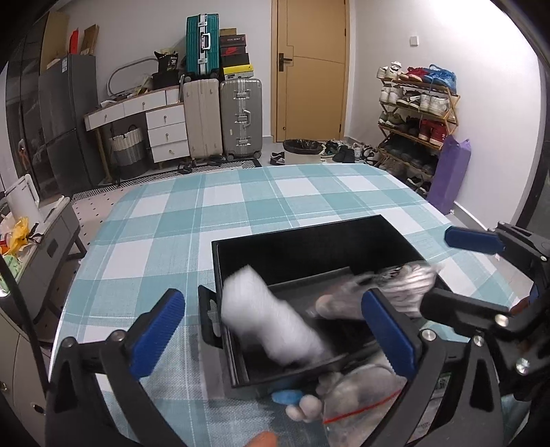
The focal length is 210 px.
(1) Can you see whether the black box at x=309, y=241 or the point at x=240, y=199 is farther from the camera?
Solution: point at x=240, y=199
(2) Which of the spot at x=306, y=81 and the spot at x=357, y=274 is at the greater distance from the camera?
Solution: spot at x=306, y=81
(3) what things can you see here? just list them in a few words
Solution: black bin, checked tablecloth, suitcases, shoe rack, door, white drawers
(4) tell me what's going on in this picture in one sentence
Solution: a black and blue gripper is at a table with a checked cloth, where an open black bin holds some blurry pale items, with luggage and a shoe rack in the room behind.
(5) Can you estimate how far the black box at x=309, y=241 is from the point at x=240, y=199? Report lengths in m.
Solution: 0.208
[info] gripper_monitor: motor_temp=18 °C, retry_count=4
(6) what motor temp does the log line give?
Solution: the motor temp is 18 °c.
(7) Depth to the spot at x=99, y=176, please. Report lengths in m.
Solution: 1.532
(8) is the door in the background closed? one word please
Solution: yes
